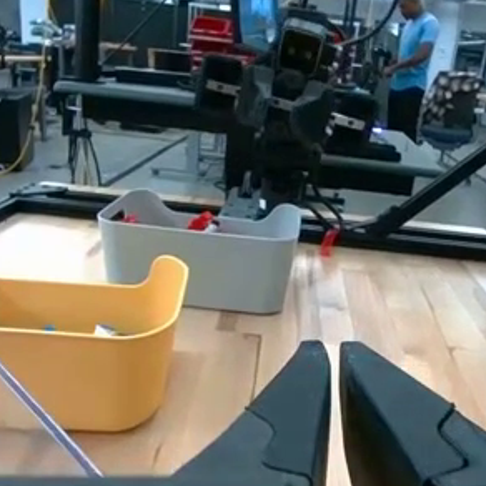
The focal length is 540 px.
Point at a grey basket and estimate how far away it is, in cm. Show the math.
Location: (238, 258)
Edges: (102, 241), (291, 261)
Size in pixels = √((291 − 102)² + (261 − 241)²) = 190 px
Physical size ≈ 17.9 cm
Depth = focal length × physical size / size in pixels = 540 × 17.9 / 190 = 50.9 cm
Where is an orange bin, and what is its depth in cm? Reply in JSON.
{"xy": [94, 375], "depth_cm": 31.8}
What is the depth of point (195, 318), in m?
0.509
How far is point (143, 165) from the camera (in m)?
3.688
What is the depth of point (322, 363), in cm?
9.3
